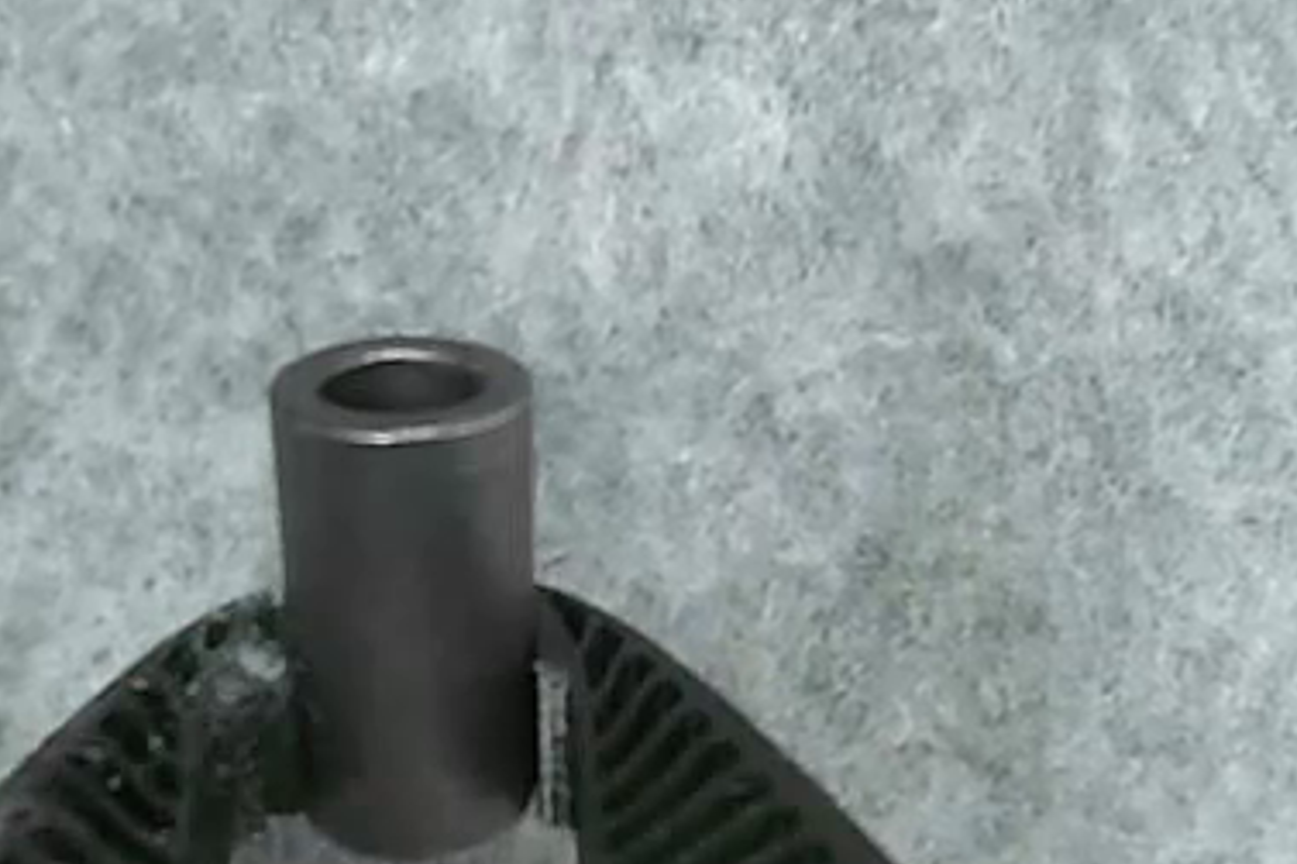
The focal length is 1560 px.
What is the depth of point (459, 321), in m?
0.137
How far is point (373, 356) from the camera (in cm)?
11.6
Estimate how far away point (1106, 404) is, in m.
0.164
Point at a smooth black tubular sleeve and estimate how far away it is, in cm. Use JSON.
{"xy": [400, 432], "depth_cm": 10.5}
